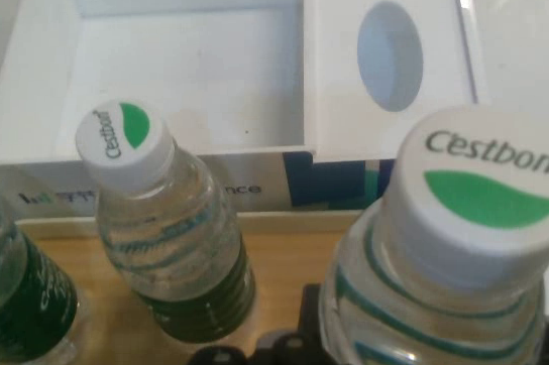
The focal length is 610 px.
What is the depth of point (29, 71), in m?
0.420
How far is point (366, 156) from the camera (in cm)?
34.5
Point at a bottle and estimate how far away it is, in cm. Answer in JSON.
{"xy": [168, 228], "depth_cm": 24.5}
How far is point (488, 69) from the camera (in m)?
0.461
